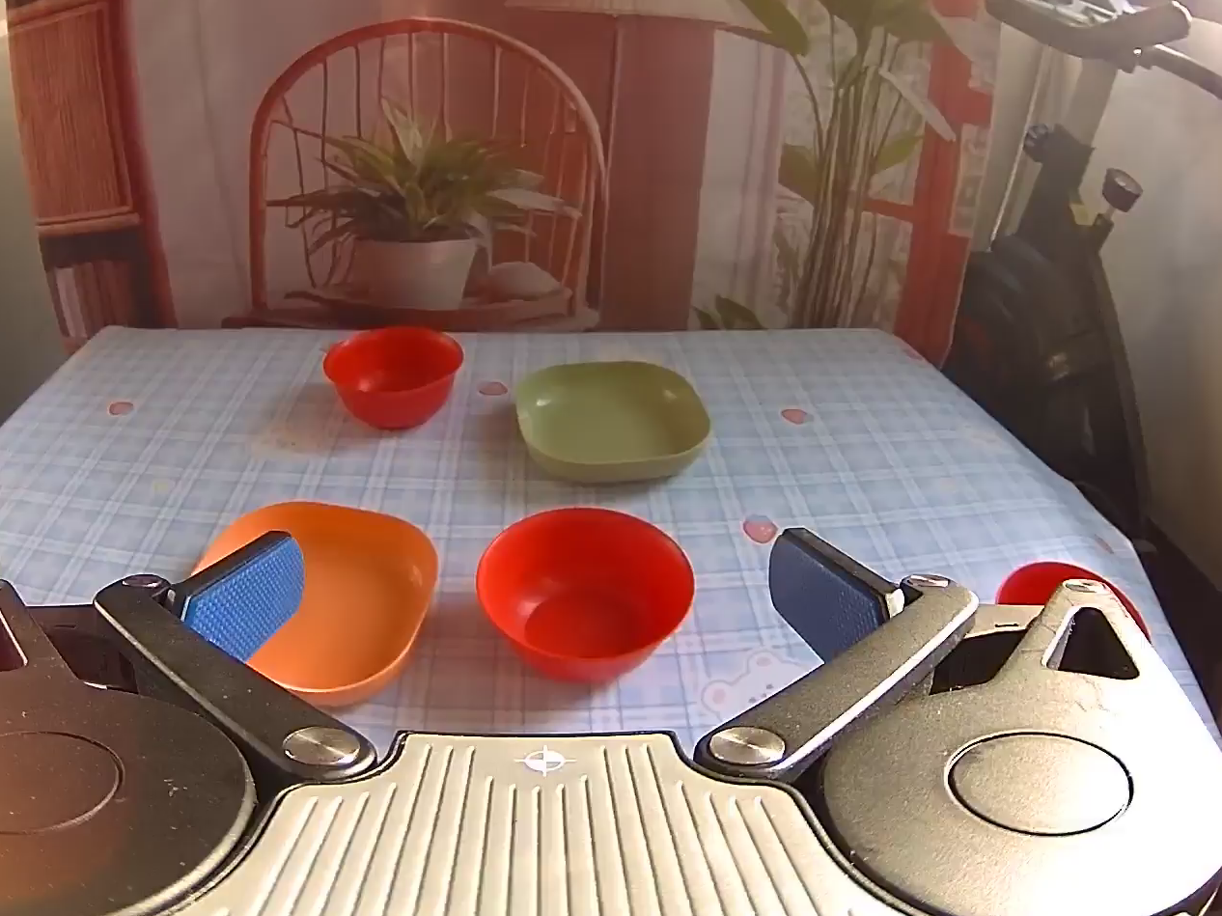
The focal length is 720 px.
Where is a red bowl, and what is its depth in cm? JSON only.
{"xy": [585, 595], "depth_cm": 42.1}
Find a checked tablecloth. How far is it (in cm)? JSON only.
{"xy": [860, 445], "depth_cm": 57.1}
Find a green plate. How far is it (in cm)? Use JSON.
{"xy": [614, 421], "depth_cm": 59.6}
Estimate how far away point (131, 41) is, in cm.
68.0
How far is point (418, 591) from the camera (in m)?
0.415
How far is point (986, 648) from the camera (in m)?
0.071
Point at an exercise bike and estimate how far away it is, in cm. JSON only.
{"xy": [1082, 233], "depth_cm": 72.9}
